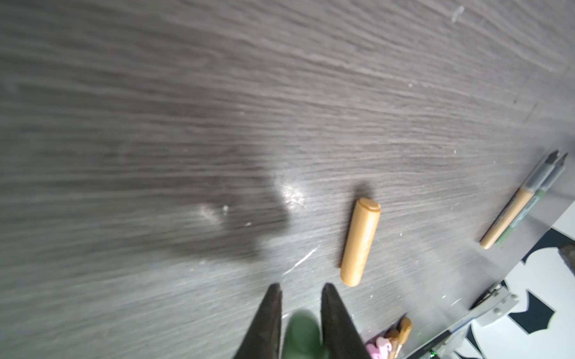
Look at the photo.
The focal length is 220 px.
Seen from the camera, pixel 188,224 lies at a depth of 79 mm.
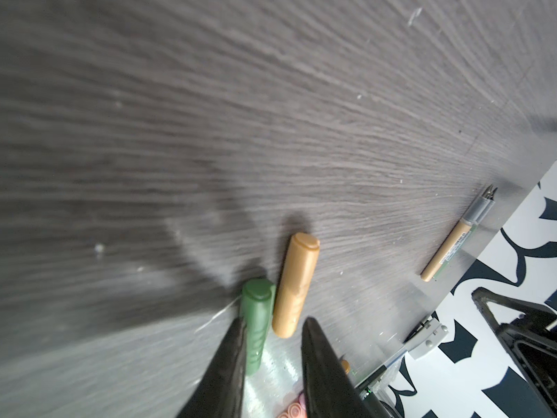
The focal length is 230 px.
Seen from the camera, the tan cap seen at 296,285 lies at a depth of 102 mm.
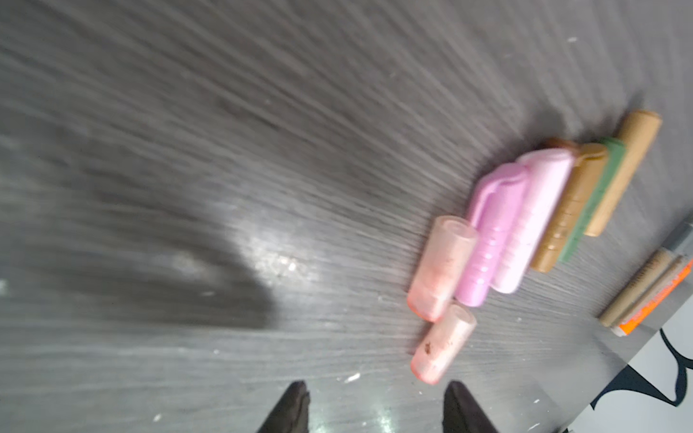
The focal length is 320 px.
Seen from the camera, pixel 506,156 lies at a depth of 112 mm.
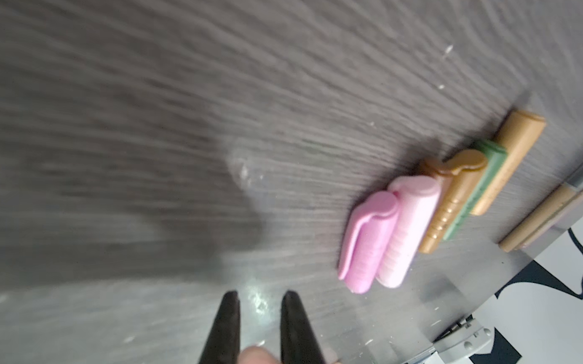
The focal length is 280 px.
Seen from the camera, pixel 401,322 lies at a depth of 339 mm.
